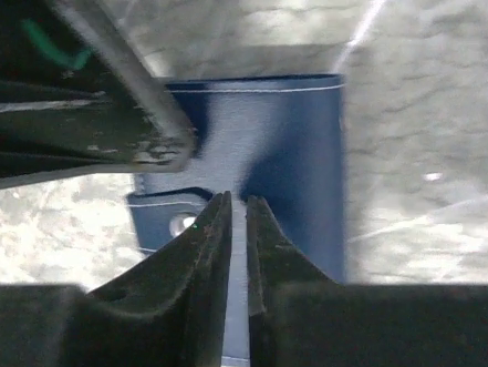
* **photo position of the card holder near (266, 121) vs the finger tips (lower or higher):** higher
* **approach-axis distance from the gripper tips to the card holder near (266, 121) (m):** 0.022
